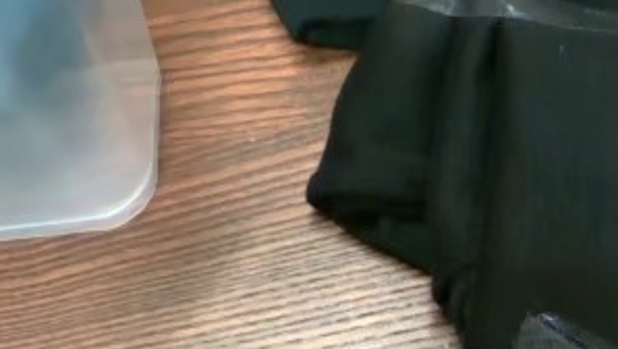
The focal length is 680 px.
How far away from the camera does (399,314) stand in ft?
0.690

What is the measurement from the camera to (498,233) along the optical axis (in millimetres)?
188

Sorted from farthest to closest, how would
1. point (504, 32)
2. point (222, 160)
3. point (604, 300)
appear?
1. point (222, 160)
2. point (504, 32)
3. point (604, 300)

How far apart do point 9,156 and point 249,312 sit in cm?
8.7

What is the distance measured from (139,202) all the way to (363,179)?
7.7cm

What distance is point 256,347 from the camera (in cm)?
20.8

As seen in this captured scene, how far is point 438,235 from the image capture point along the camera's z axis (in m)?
0.203

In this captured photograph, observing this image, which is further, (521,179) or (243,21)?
(243,21)

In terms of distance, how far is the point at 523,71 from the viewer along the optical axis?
0.199 metres

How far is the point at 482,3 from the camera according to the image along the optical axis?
0.213 metres

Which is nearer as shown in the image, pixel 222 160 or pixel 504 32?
pixel 504 32

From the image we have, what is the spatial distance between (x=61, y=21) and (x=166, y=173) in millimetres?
104

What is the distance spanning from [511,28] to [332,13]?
69mm

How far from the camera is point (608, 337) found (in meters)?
0.177

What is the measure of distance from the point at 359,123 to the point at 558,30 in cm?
6.3

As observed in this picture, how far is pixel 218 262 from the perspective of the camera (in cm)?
22.3

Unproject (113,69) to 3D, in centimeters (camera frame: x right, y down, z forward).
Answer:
(-5.4, -2.9, 18.0)

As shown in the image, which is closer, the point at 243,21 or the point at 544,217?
the point at 544,217

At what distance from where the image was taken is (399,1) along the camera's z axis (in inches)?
8.86

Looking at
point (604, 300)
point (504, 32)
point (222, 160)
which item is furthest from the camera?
point (222, 160)

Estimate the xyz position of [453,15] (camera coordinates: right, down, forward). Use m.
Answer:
(0.045, -0.050, 0.217)

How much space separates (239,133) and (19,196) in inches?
3.22

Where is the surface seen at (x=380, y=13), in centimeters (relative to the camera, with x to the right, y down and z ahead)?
(2.4, -5.5, 23.1)
